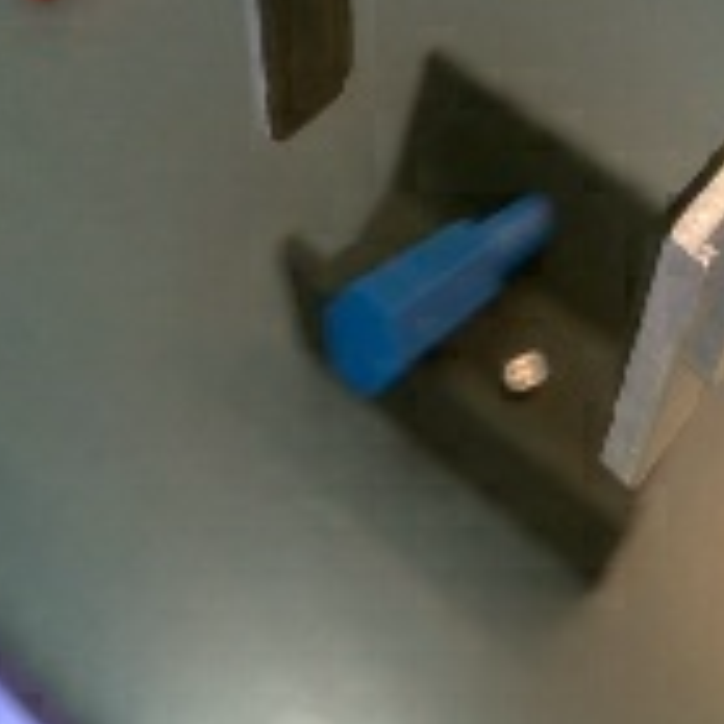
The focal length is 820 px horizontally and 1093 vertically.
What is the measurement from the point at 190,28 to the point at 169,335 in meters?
0.109

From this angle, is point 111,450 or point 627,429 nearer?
point 627,429

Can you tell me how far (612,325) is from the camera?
276 mm

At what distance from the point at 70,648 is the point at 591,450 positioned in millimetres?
176

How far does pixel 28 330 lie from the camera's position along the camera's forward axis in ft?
0.998

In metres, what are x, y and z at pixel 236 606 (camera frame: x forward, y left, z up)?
(0.264, 0.040, -0.060)

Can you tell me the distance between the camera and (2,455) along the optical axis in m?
0.288

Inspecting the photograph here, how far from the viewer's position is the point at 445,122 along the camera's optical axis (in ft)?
0.953

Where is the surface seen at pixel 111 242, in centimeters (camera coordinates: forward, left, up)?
(31.5, 9.4, 3.4)

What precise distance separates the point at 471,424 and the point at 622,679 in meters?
0.078

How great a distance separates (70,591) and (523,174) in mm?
184

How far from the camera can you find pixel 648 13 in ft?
1.105

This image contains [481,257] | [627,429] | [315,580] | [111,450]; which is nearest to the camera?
[627,429]

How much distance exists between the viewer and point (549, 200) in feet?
0.912

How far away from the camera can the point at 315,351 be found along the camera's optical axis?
287 mm

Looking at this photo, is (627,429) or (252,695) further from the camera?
(252,695)

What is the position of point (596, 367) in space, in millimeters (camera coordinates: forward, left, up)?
(276, -80, -1)

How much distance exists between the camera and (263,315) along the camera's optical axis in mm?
300

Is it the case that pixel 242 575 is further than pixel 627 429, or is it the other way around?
pixel 242 575

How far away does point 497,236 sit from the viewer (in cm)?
25.0

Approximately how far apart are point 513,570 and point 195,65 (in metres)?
0.201

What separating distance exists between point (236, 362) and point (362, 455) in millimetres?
53

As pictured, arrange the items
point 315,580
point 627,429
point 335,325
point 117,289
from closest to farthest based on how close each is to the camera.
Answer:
point 627,429 → point 335,325 → point 315,580 → point 117,289
